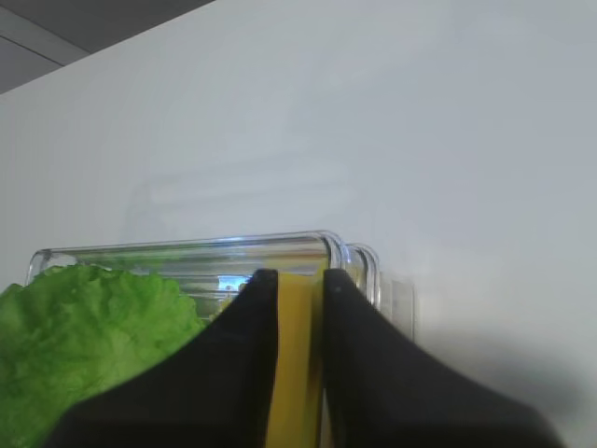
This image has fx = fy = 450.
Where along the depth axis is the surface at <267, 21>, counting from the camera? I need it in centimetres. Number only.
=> 29.7
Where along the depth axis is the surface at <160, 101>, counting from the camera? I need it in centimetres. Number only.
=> 34.8
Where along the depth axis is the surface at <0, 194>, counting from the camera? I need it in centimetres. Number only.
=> 48.2
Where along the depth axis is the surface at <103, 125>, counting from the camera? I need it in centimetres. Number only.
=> 39.1
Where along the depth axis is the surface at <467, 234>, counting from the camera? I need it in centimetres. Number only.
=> 18.8
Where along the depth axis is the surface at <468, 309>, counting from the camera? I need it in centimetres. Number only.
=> 18.1
